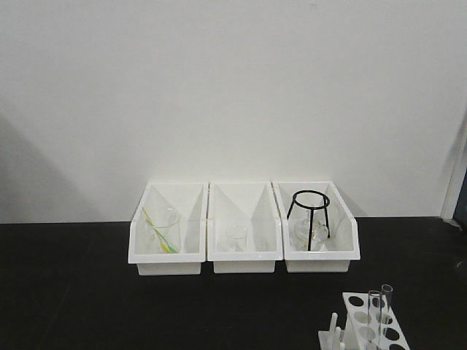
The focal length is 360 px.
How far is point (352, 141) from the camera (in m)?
0.88
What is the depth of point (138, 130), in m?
0.85
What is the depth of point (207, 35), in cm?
77.0
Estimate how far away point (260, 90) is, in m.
0.82
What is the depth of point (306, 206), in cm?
92.2
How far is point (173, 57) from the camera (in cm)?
78.6
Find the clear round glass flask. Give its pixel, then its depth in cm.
(300, 241), 83.9 cm
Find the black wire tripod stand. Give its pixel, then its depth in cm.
(322, 207), 92.5 cm
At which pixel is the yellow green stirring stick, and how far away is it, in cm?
(163, 243), 84.0 cm
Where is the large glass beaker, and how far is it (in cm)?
(160, 225), 91.9 cm
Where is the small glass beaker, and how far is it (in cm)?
(237, 233), 88.0 cm
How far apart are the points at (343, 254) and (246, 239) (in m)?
0.23
